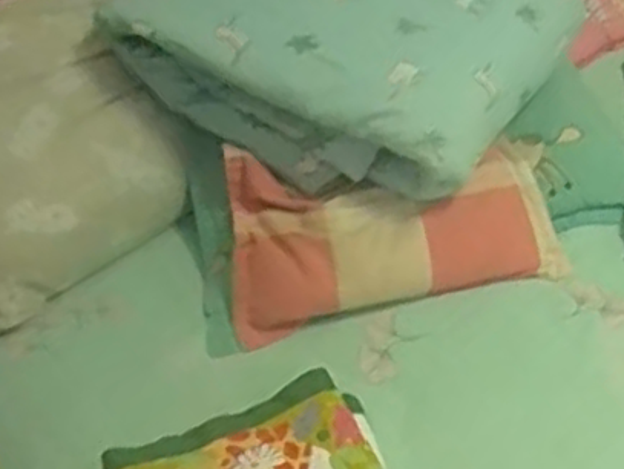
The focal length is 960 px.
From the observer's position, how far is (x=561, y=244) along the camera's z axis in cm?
126.1

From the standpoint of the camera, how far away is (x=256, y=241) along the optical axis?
48.21 inches

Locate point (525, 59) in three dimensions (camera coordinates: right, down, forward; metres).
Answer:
(0.282, -0.233, 1.255)

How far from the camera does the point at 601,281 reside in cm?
121.3

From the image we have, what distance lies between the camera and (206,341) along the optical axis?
1194mm

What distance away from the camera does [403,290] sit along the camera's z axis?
120.0cm

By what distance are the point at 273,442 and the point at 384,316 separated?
25.8 centimetres

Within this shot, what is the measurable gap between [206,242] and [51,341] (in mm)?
231

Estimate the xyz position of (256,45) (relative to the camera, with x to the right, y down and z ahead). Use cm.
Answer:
(-6.6, -23.5, 122.5)

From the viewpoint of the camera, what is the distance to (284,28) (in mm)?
1240

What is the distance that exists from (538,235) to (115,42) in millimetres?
579

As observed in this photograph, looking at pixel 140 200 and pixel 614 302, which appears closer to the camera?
pixel 614 302

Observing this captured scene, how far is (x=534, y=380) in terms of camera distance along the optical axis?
3.600 ft

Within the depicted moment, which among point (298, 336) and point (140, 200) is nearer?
point (298, 336)

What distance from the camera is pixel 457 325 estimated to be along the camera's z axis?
116.9 cm

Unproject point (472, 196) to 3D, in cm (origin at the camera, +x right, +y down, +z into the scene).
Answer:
(20.2, -4.7, 119.2)

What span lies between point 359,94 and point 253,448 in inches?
17.43

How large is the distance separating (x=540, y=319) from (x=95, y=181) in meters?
0.590

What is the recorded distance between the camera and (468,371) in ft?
3.693

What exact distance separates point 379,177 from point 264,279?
0.193 m
